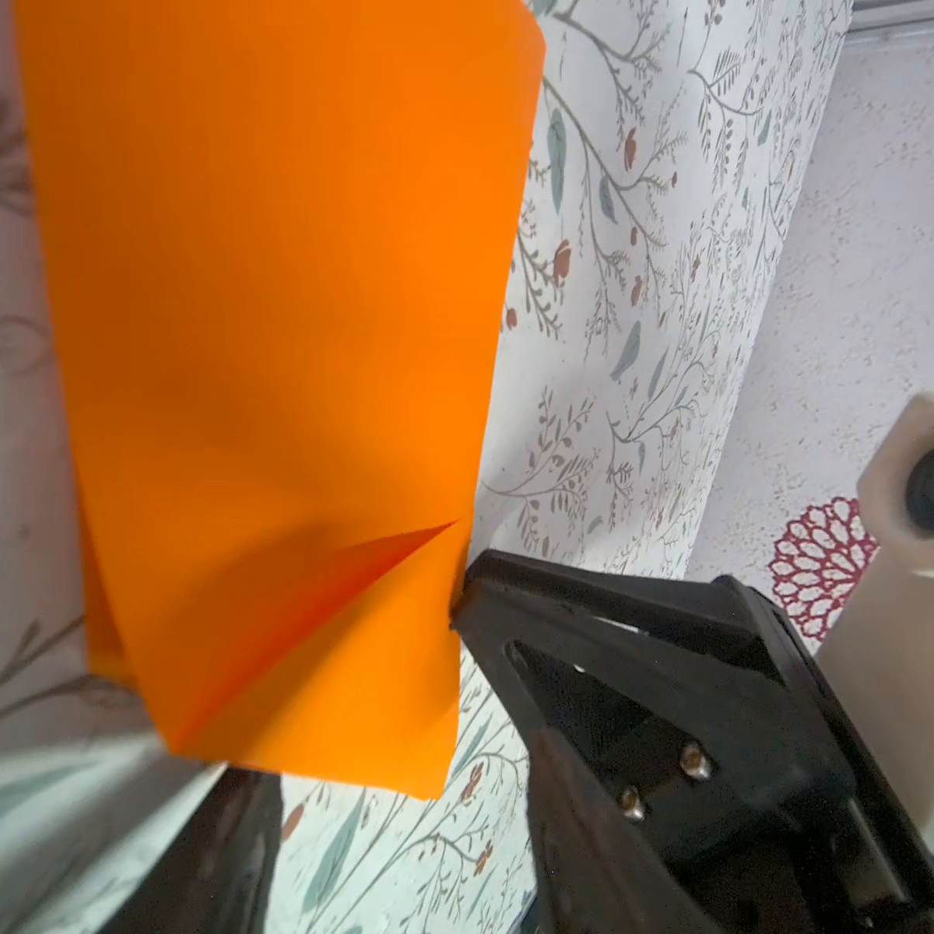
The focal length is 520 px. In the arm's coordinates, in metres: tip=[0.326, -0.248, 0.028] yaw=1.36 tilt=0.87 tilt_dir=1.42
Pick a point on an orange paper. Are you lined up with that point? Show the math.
Orange paper: at (279, 157)
Spot straight below the gripper: (322, 699)
Offset right in the picture ≈ 0.003 m
Offset up in the picture ≈ 0.091 m
Picture right, in the arm's axes = (cos(yaw), sin(yaw)) = (cos(1.36), sin(1.36)) = (0.209, 0.978)
Picture up, in the arm's axes = (-sin(yaw), cos(yaw)) = (-0.978, 0.209)
Move = offset right * picture right + offset up * picture up = 0.003 * (0.209, 0.978) + 0.091 * (-0.978, 0.209) = (-0.088, 0.022) m
Goal = tip + move = (0.326, -0.248) + (-0.088, 0.022) = (0.238, -0.226) m
Length of the move = sqrt((-0.088)^2 + 0.022^2) = 0.091 m
Lined up (within 0.02 m)? 0.091 >= 0.02, so no
